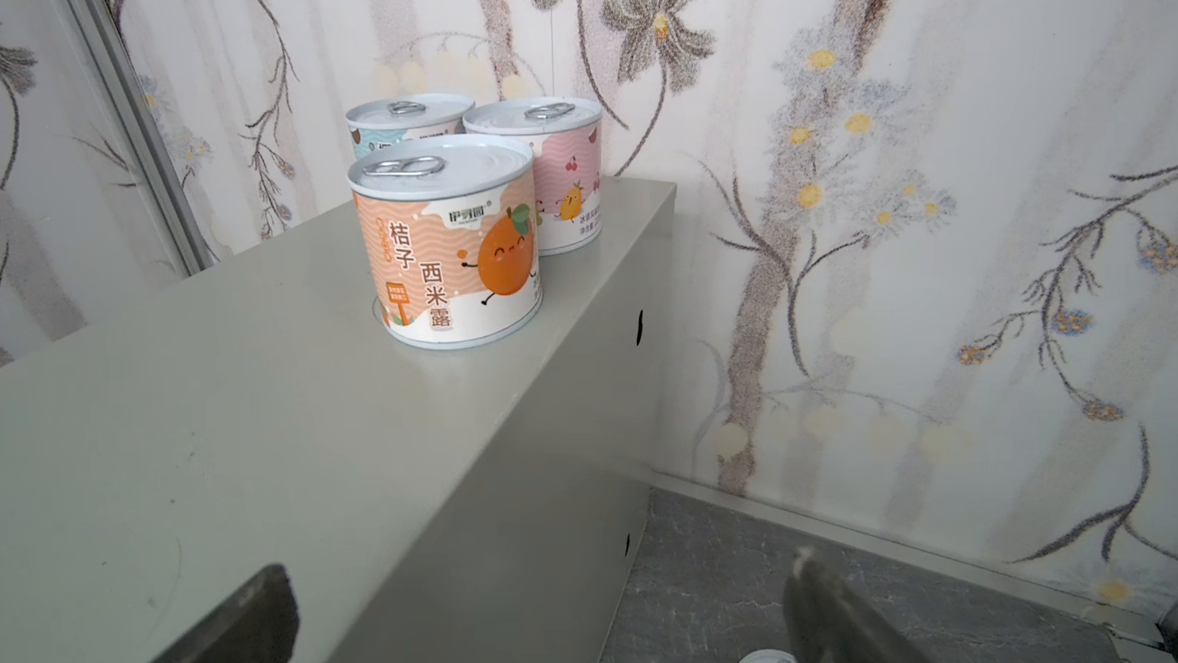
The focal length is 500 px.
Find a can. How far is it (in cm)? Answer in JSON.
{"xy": [444, 194], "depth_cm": 17.3}
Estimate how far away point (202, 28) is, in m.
0.59
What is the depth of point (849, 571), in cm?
48.1
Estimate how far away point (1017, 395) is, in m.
0.43
